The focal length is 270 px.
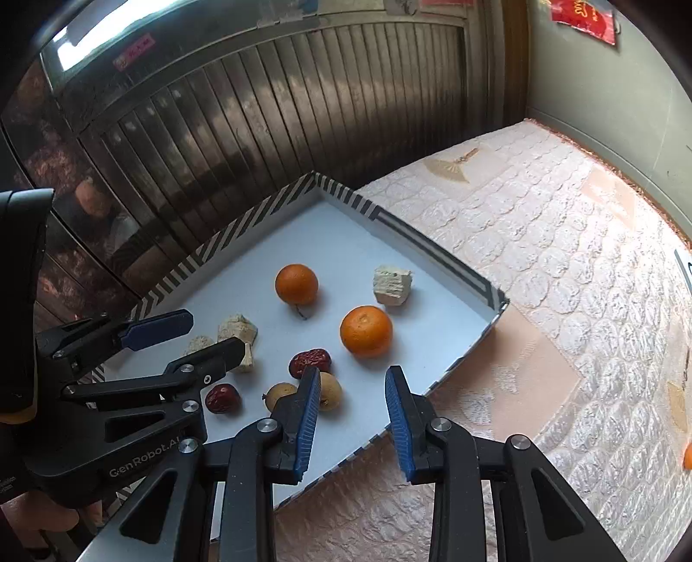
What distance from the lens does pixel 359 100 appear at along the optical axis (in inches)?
12.06

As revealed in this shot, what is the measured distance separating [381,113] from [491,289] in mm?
357

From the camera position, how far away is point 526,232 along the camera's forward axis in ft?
0.694

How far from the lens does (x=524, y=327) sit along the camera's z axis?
16.8 cm

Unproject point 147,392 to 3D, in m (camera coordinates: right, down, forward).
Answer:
(-0.084, 0.036, 0.085)

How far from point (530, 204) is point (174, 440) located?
0.348m

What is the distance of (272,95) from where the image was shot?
0.241 metres

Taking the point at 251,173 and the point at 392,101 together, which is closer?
the point at 251,173

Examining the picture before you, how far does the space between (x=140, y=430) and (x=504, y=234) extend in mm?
289

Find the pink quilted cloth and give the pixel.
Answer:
(584, 281)

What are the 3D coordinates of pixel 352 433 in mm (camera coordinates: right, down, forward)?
(3, 80, 157)

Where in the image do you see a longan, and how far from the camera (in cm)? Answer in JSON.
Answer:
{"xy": [331, 391], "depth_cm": 15.6}

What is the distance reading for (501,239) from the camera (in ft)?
0.689

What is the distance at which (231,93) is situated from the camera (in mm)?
209

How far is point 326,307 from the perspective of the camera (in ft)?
0.681

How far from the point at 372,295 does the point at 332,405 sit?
0.293 feet

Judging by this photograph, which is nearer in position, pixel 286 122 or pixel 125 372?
pixel 125 372

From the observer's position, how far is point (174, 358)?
0.213 meters

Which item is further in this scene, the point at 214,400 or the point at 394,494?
the point at 214,400
